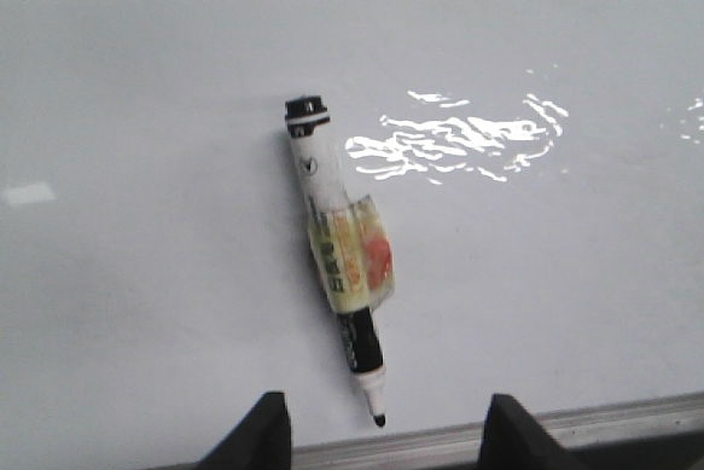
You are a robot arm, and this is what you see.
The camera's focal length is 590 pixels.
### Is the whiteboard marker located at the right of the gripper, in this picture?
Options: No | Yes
No

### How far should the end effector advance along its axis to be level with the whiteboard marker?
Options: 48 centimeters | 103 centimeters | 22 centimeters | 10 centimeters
10 centimeters

